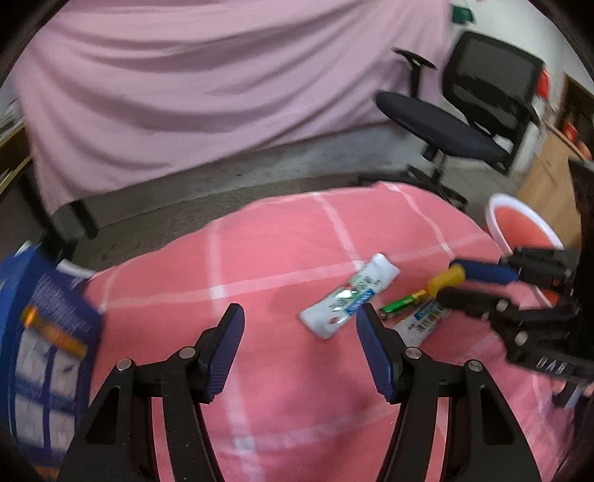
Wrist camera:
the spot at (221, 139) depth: 73.4 centimetres
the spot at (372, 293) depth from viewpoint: 15.3 centimetres
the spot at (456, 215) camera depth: 22.7 centimetres
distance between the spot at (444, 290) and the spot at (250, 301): 12.8 centimetres
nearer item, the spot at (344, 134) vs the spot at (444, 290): the spot at (444, 290)
